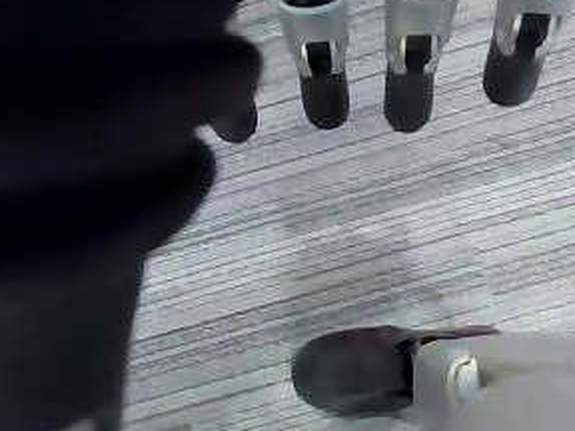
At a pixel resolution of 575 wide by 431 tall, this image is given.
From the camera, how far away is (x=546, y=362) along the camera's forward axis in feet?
0.957

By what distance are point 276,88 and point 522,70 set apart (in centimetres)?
38.8

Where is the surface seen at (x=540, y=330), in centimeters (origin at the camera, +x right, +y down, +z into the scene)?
(19.6, 8.8, 49.6)

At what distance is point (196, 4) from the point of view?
6.1 cm

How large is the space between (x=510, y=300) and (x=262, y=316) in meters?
0.200

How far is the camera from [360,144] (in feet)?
1.785

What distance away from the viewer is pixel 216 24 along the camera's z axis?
0.066 metres

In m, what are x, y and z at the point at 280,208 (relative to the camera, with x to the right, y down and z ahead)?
(-0.006, -0.007, 0.547)

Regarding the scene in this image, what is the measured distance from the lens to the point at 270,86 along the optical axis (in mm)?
567

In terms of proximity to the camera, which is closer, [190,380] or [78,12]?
[78,12]

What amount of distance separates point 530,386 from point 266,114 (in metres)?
0.377

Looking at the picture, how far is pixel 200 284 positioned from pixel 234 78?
19.32 inches

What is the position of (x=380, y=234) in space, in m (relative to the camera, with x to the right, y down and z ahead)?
(0.078, 0.015, 0.530)

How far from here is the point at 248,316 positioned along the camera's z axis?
53.9 cm

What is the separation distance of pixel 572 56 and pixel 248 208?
1.008 ft

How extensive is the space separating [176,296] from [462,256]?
243mm

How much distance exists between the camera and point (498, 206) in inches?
20.34

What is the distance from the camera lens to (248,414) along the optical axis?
529mm

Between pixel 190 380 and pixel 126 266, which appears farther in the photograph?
pixel 190 380

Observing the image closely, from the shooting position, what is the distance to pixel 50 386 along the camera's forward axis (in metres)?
0.065
